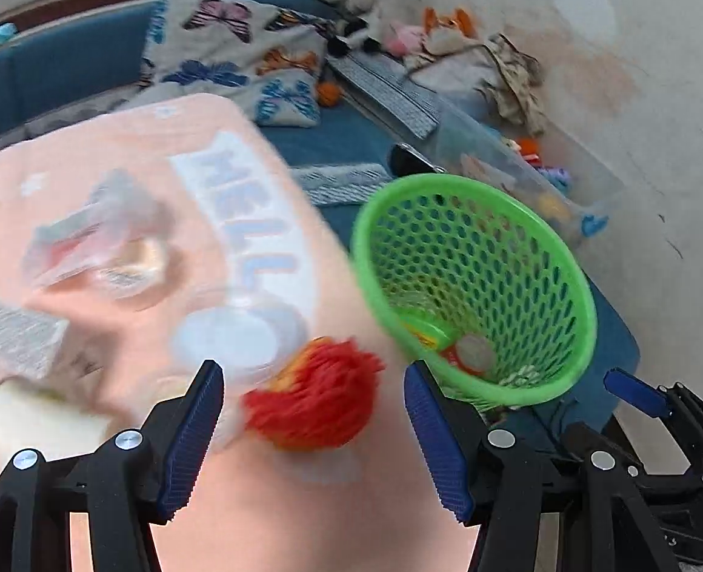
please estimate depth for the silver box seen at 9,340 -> 153 millimetres from the camera.
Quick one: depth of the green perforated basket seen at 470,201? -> Close to 429 millimetres.
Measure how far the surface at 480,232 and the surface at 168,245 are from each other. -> I get 361 millimetres.
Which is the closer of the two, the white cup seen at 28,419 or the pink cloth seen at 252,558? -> Closer: the white cup
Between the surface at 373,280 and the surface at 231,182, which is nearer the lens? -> That's the surface at 373,280.
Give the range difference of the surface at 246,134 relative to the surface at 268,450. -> 209 millimetres more distance.
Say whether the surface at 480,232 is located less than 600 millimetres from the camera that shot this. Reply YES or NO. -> YES.
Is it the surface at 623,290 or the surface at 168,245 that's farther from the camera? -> It would be the surface at 623,290.
